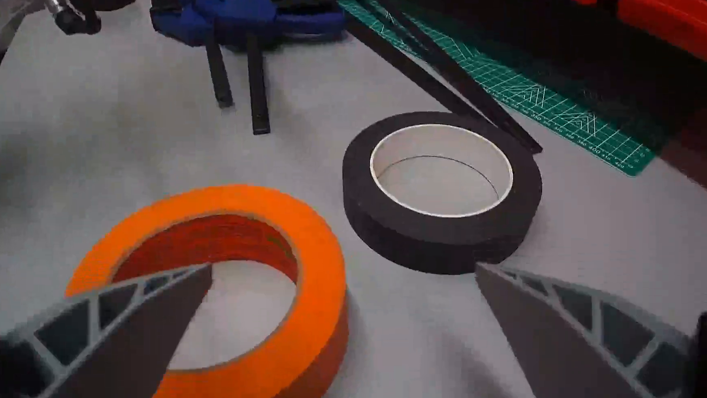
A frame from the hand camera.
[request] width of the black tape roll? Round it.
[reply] 0.10 m
